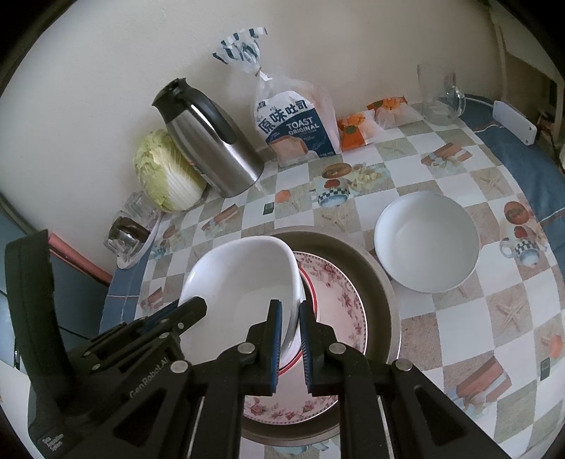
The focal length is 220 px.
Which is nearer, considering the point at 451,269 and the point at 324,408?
the point at 324,408

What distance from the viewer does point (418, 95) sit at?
0.345m

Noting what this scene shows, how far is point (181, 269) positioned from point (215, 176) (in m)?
0.202

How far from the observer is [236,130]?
0.383 m

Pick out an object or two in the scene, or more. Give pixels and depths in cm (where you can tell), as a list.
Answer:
- glass (438,97)
- floral plate (335,304): 20.8 cm
- metal pan (381,282): 17.4 cm

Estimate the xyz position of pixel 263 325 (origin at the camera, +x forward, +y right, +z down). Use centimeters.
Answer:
(10.0, -1.1, 3.7)

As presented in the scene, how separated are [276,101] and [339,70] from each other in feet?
0.644

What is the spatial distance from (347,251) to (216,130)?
0.274 meters

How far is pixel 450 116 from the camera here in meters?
0.273

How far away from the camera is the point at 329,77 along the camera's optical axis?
1.156 feet

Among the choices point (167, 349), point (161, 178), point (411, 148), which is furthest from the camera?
point (161, 178)

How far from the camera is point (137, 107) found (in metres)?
0.374

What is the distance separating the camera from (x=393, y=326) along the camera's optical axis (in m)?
0.152

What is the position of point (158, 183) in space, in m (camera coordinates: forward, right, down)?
(0.399, -0.279, -0.143)

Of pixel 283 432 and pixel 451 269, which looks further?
pixel 451 269

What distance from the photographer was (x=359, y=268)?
196 millimetres

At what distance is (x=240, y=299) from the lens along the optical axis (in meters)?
0.191

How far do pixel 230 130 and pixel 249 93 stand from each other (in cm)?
17.3
